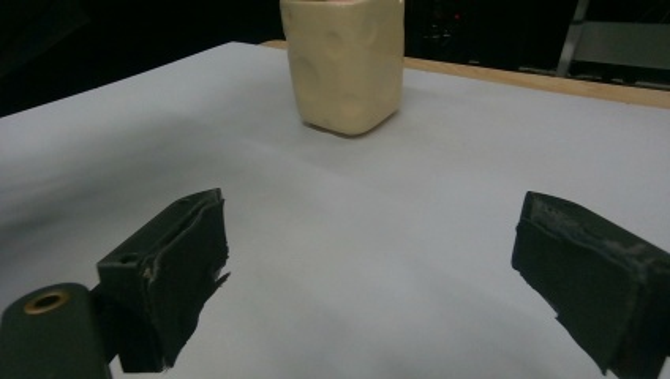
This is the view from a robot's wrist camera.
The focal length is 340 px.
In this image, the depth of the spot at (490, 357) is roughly 15 cm.
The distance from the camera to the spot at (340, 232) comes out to 22 cm.
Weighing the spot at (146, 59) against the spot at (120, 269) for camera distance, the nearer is the spot at (120, 269).
